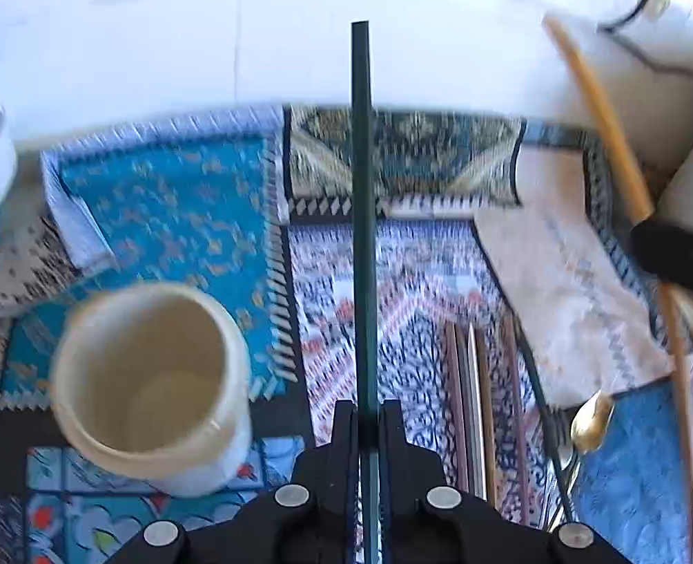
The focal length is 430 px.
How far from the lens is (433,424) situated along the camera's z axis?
262 millimetres

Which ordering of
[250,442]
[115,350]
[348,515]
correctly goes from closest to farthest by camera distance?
[348,515]
[115,350]
[250,442]

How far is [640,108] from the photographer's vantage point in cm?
38.3

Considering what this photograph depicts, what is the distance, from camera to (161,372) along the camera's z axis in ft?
0.693

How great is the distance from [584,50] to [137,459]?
476 millimetres

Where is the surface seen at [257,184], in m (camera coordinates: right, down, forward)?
(-0.081, -0.089, 0.374)

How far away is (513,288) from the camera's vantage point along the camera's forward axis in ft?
1.119

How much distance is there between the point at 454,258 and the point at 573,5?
0.272 metres

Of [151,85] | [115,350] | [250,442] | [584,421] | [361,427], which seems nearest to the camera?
[361,427]

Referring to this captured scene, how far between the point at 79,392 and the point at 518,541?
0.181 metres

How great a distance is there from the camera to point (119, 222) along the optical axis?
12.90 inches

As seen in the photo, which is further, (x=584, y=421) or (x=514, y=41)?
(x=514, y=41)

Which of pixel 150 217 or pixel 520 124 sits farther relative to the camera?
pixel 520 124

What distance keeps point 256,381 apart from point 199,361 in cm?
6.9

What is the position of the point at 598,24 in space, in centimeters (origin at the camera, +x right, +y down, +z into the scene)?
(23.9, -25.7, 30.3)

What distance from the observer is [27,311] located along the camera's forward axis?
264mm

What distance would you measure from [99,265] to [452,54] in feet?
1.145

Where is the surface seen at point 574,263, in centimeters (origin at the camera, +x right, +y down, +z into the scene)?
(22.0, -2.0, 36.9)

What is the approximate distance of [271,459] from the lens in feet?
0.770

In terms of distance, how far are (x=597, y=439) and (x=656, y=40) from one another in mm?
410

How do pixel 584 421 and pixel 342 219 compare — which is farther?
pixel 342 219

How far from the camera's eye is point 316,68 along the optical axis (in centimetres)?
33.8

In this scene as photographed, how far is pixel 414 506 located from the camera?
7.4cm
